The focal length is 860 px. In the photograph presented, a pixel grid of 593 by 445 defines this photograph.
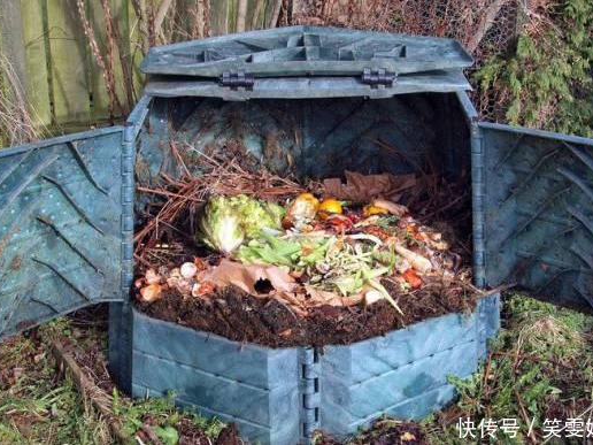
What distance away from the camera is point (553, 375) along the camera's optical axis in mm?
4467

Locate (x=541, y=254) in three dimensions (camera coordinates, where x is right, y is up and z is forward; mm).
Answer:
(1169, -153, 4099)

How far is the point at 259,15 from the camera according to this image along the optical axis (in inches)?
273

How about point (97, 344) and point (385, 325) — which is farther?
point (97, 344)

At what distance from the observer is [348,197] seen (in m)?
5.22

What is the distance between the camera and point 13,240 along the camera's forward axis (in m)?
3.72

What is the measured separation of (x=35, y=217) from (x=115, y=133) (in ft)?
1.88

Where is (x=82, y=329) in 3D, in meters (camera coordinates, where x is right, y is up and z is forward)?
(-1.23, -0.61, 4.99)

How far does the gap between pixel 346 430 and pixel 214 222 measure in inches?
51.2

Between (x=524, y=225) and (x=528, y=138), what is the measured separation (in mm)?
427

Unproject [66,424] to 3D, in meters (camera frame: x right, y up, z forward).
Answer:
(-1.14, -1.00, 4.28)

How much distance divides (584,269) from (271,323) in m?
1.45

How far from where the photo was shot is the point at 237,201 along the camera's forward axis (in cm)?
473

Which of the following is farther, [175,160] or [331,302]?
[175,160]

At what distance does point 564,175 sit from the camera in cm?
387

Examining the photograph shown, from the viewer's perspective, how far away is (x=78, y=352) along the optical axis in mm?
4680

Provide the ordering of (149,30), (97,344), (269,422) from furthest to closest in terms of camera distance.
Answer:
(149,30)
(97,344)
(269,422)

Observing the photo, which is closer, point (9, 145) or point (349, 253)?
point (349, 253)

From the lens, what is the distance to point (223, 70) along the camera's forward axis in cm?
420

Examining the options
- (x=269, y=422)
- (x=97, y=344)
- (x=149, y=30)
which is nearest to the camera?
(x=269, y=422)

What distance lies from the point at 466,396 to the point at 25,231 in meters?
2.24

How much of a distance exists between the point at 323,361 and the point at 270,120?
192cm

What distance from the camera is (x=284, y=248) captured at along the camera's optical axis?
14.5ft
